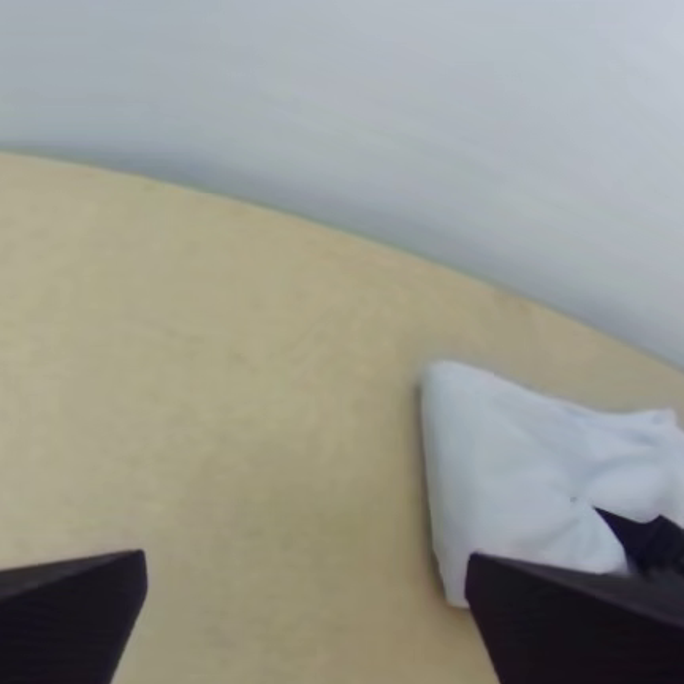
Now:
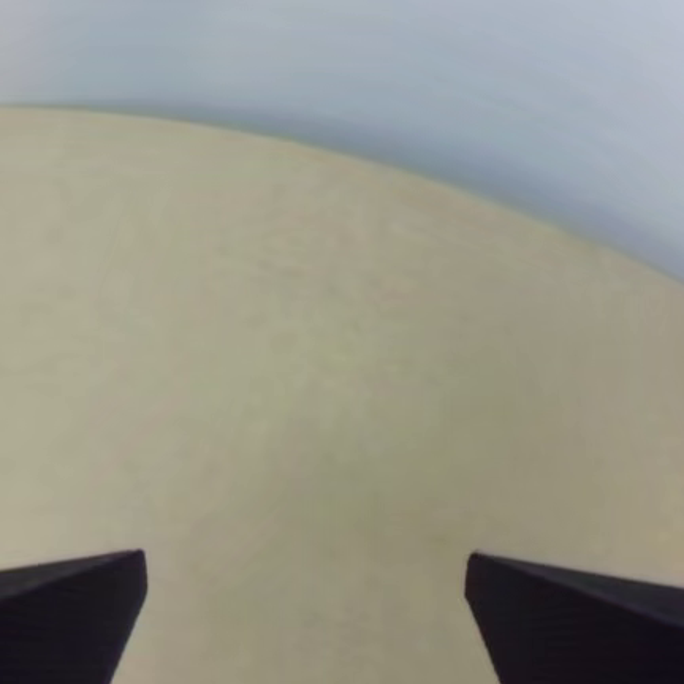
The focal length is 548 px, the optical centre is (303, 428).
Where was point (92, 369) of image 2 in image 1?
out of view
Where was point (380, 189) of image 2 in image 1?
[305, 241]
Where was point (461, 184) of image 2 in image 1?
[394, 235]
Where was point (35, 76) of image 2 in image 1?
out of view
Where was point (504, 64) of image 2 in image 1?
[443, 110]
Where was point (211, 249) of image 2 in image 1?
[121, 305]
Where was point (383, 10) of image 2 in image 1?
[318, 51]
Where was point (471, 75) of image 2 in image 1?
[407, 121]
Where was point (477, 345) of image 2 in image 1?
[396, 411]
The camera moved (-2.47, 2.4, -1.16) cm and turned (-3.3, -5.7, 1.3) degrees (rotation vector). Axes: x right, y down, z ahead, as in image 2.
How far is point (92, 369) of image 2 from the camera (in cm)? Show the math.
In image 1: out of view, so can't triangulate
Estimated depth ~ 30.3 cm
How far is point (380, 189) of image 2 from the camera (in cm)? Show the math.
In image 1: (305, 241)
Lens distortion: too large to triangulate
Estimated depth ~ 41.7 cm
